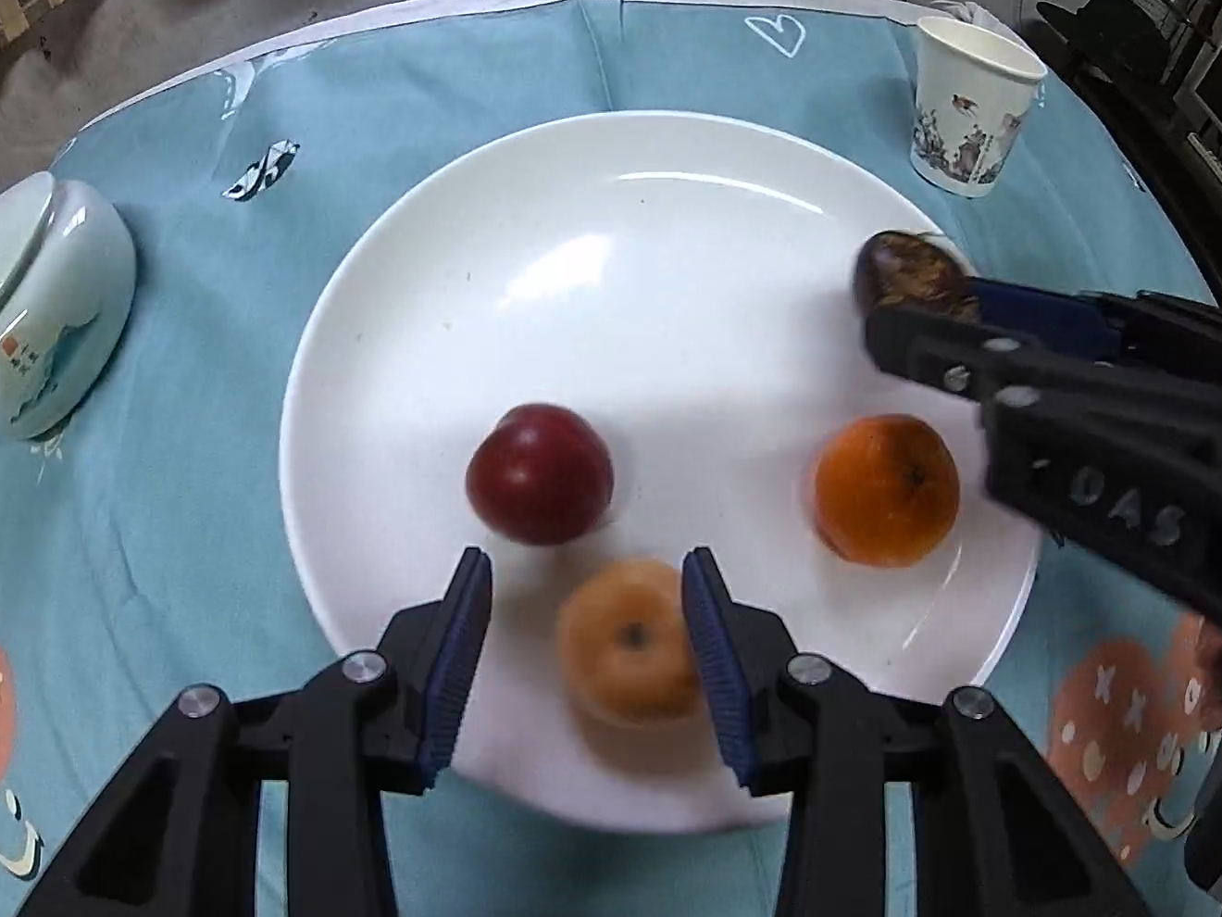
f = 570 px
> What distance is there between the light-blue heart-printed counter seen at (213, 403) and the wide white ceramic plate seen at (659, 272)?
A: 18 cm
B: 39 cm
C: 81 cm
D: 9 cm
A
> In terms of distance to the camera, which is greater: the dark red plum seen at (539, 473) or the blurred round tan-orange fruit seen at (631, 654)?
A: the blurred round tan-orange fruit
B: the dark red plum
B
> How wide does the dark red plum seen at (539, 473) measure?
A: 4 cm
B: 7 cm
A
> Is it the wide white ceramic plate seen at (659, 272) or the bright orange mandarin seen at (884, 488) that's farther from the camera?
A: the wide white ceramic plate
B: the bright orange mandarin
A
